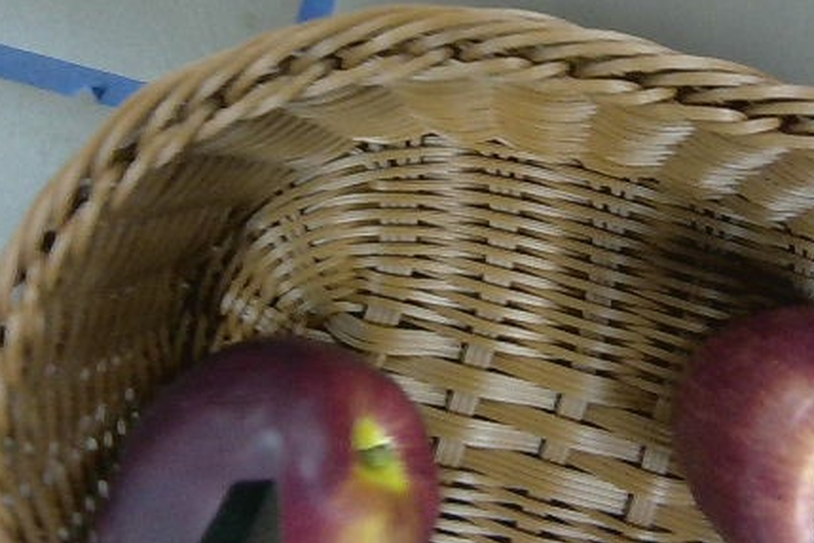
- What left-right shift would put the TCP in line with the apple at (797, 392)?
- right: 70 mm
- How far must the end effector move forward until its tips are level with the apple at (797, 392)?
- roughly 67 mm
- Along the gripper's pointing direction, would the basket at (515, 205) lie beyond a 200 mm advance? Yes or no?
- no
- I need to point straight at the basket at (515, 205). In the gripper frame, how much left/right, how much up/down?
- left: 1 mm, up: 38 mm
